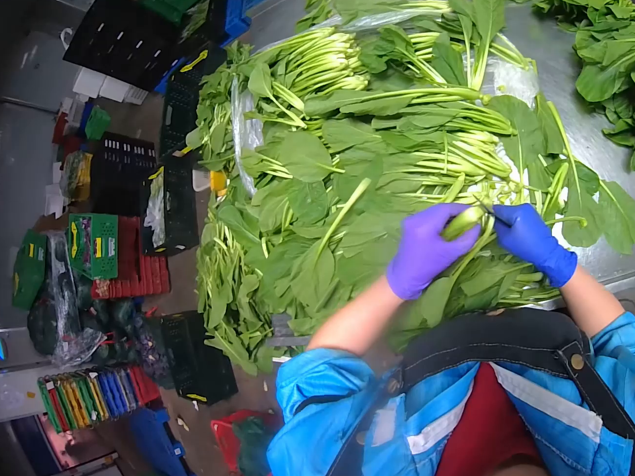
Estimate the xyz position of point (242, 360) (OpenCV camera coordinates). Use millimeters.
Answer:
(-293, 439, 1021)

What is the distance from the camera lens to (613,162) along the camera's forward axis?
350 mm

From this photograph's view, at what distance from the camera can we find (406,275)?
33.6 cm

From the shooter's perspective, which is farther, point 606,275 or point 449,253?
point 606,275

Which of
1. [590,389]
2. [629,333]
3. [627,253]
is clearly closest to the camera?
[590,389]

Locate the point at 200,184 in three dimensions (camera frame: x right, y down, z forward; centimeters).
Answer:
(-70.4, -31.0, 168.2)

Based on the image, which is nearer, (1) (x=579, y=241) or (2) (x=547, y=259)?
(2) (x=547, y=259)

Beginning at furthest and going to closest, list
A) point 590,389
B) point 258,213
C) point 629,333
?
point 258,213 → point 629,333 → point 590,389

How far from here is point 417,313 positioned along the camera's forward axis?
405 millimetres

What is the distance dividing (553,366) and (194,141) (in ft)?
4.289

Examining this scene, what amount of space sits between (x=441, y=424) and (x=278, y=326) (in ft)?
1.873

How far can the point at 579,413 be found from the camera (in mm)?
117

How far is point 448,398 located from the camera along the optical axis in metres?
0.192

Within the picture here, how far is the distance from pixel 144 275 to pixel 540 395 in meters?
2.321

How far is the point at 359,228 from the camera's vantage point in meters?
0.554

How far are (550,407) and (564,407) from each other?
0.011 metres

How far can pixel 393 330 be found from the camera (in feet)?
1.518

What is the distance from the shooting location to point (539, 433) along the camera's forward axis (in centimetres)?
13.3

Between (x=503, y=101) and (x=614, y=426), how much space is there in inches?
22.02

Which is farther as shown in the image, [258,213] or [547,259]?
[258,213]

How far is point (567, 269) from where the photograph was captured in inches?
11.08

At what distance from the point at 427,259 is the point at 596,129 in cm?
47.1

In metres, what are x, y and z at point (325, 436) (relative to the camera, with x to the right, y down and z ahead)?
(-0.002, 0.168, 0.219)
